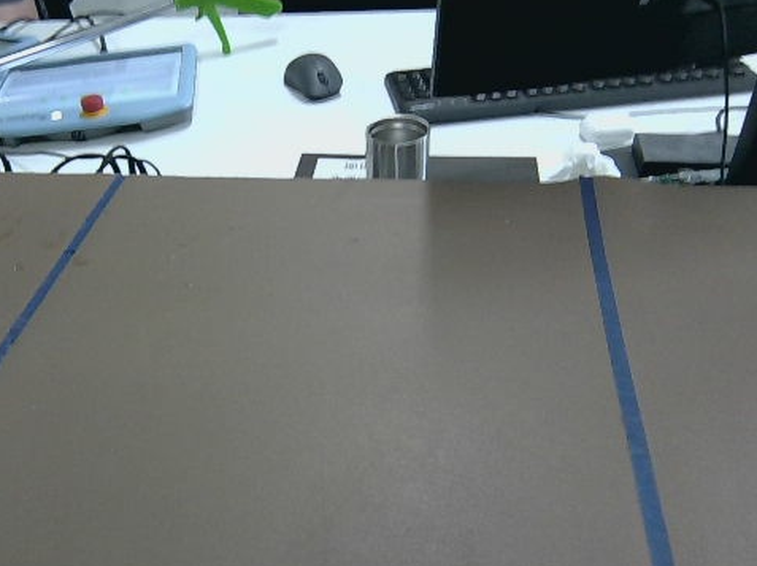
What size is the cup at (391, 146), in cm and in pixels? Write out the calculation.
True size: about 5.2 cm
Edge pixels: (367, 146), (427, 146)
Apparent size = 427 - 367 = 60 px
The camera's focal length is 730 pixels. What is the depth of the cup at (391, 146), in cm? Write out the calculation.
Depth = focal length * true size / apparent size = 730 * 5.2 / 60 = 63.3 cm
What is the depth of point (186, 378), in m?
0.464
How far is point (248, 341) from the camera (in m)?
0.485
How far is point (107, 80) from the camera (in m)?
1.023
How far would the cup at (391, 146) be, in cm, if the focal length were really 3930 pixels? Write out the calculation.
Depth = focal length * true size / apparent size = 3930 * 5.2 / 60 = 340.6 cm
